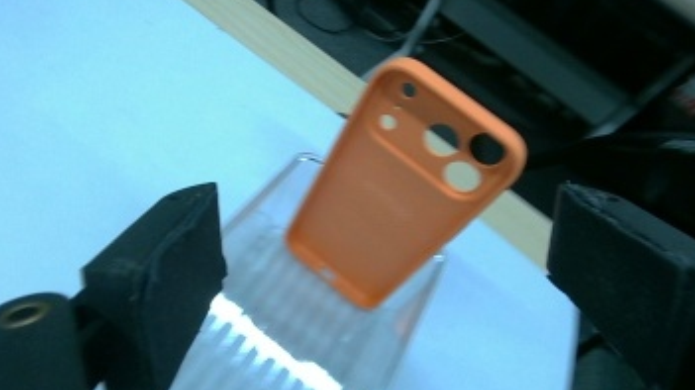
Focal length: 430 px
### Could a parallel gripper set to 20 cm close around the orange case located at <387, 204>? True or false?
true

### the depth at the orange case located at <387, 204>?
225 mm

